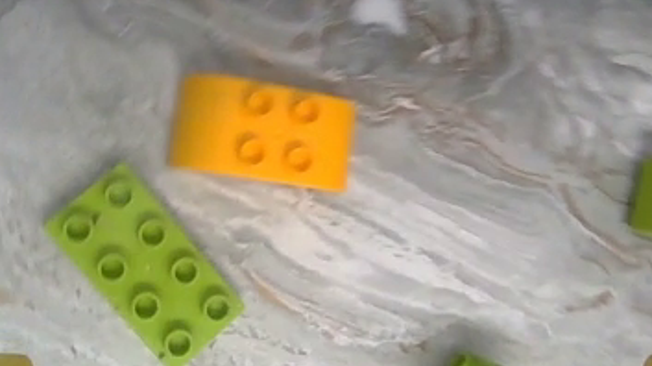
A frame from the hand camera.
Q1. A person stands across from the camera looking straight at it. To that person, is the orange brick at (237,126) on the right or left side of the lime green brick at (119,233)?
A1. left

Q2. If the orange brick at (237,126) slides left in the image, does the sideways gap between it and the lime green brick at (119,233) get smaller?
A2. yes

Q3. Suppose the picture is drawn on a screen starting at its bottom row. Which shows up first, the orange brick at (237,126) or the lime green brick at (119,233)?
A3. the lime green brick

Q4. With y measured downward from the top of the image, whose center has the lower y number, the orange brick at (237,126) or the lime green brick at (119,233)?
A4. the orange brick

